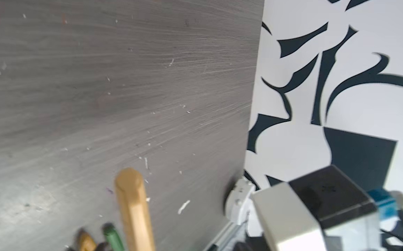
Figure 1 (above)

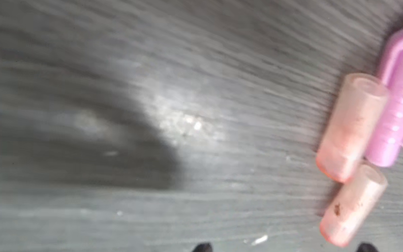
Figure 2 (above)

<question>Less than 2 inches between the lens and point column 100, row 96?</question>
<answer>no</answer>
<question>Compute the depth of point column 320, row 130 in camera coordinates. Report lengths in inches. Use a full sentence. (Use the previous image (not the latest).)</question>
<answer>Point column 320, row 130 appears at a camera distance of 24.4 inches.</answer>
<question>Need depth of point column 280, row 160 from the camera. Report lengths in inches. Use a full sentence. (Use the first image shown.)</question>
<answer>Point column 280, row 160 appears at a camera distance of 27.0 inches.</answer>
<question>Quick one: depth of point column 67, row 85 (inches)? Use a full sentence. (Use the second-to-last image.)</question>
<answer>The camera is separated from point column 67, row 85 by 8.1 inches.</answer>
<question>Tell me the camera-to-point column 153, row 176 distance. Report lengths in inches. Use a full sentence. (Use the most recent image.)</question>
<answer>Relative to the camera, point column 153, row 176 sits at a depth of 4.1 inches.</answer>
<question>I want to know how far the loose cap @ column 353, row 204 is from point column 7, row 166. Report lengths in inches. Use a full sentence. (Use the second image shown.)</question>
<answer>The Euclidean distance from the loose cap @ column 353, row 204 to point column 7, row 166 measures 4.7 inches.</answer>
